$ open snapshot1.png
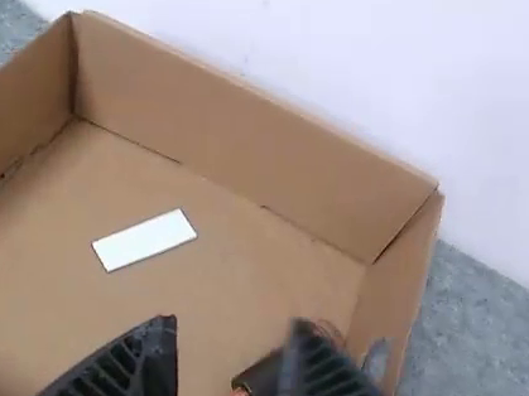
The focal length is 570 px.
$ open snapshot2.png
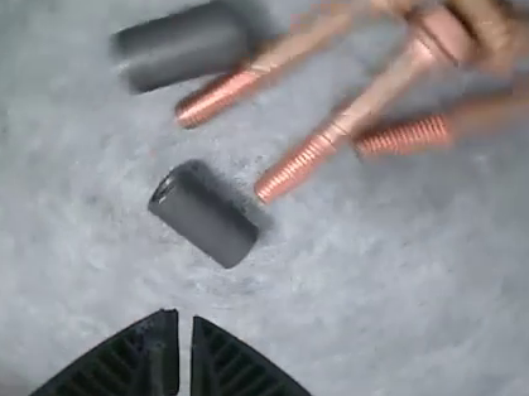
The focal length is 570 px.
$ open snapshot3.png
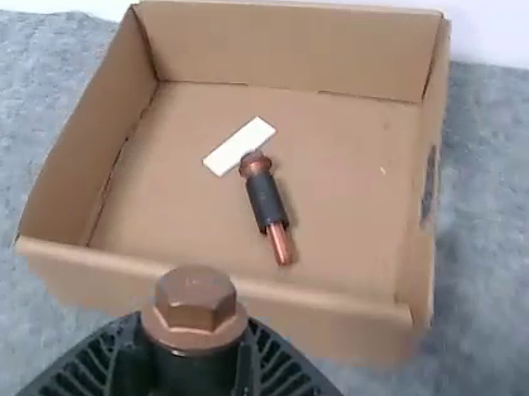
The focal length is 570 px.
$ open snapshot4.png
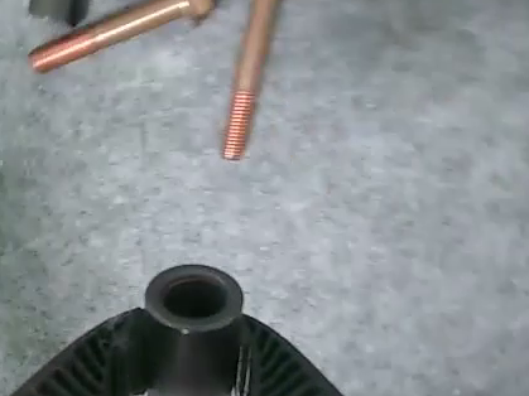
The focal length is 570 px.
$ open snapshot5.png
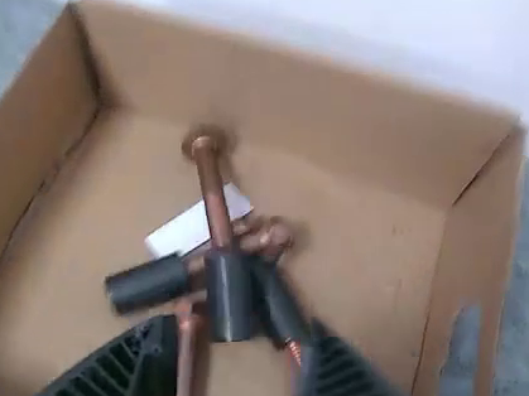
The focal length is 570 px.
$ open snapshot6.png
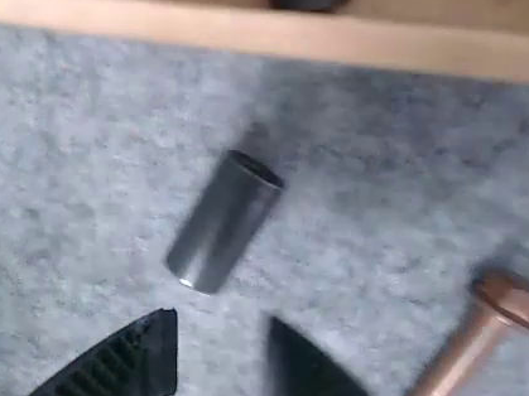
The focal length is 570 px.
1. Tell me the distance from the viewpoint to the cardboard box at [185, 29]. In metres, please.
0.078 metres
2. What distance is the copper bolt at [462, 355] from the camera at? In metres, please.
0.155 metres
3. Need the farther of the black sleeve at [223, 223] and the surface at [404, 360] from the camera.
the surface at [404, 360]
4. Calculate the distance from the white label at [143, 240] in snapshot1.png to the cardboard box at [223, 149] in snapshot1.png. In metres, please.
0.061 metres
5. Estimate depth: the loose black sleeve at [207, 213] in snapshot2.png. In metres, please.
0.178 metres
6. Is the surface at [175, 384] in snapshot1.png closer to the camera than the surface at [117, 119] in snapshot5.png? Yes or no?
yes
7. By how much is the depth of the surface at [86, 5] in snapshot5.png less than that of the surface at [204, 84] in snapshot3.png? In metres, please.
0.165 metres
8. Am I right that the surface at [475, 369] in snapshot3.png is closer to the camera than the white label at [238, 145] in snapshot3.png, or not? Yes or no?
yes
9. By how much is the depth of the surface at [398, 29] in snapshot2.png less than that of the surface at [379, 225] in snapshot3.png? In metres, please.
0.163 metres
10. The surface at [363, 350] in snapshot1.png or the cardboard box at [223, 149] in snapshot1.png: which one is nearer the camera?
the surface at [363, 350] in snapshot1.png
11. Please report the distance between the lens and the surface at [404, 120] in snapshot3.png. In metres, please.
0.374 metres
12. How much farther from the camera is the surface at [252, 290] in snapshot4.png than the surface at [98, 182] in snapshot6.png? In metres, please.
0.094 metres
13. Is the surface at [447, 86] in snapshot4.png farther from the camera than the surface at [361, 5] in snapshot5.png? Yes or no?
no
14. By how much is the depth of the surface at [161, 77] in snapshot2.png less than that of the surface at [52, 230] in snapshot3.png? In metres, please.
0.139 metres
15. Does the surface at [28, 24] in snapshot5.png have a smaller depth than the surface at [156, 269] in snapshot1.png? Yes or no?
no
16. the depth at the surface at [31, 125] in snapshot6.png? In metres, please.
0.148 metres
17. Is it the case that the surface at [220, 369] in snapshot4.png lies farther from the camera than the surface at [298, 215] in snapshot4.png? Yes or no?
no
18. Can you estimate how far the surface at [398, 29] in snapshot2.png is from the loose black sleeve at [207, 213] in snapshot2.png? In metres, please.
0.077 metres
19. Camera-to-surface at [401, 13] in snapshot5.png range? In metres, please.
0.270 metres
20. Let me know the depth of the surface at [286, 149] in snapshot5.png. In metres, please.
0.282 metres
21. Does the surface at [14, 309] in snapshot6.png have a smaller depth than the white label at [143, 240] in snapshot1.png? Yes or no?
yes
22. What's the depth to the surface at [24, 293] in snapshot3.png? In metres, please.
0.319 metres
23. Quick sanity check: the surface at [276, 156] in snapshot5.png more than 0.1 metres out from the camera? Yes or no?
yes
